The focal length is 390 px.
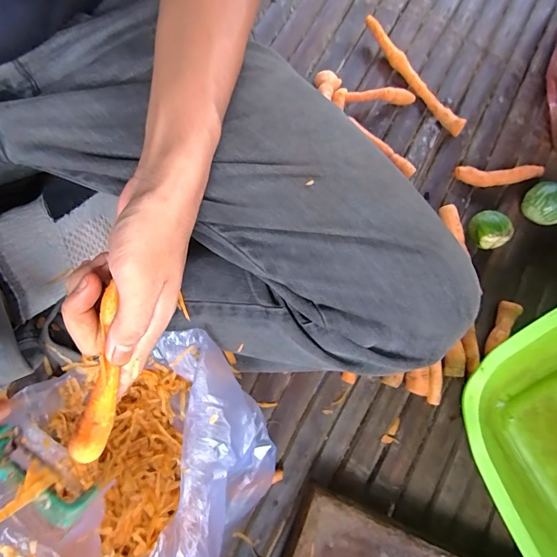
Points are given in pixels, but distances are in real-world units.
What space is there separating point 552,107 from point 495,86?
0.218ft

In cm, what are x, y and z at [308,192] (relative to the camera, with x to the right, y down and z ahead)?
(1.9, -6.1, 26.8)

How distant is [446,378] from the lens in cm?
40.9

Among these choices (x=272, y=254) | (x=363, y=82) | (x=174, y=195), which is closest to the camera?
(x=174, y=195)

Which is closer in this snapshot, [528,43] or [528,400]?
[528,400]

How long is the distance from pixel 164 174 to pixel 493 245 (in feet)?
1.157

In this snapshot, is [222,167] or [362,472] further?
[362,472]

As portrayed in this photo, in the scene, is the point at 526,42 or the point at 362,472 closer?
the point at 362,472

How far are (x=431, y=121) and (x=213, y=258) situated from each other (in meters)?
0.333

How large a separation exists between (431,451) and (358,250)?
10.12 inches

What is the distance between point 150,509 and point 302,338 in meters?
0.211

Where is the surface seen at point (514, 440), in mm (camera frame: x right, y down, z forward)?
(223, 154, 408)

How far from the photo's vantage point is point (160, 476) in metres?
0.347

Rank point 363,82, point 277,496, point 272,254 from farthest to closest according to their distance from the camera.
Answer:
point 363,82, point 277,496, point 272,254

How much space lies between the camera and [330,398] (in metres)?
0.403

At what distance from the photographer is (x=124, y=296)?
8.12 inches

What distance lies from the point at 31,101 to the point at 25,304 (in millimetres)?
157

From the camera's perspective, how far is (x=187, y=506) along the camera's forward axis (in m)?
0.229

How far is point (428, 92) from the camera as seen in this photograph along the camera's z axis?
0.459 m

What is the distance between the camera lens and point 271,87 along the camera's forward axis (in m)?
0.285

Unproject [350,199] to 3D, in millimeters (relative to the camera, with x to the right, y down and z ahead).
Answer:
(47, -55, 268)

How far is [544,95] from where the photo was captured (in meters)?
0.474

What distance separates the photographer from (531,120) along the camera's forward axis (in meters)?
0.476
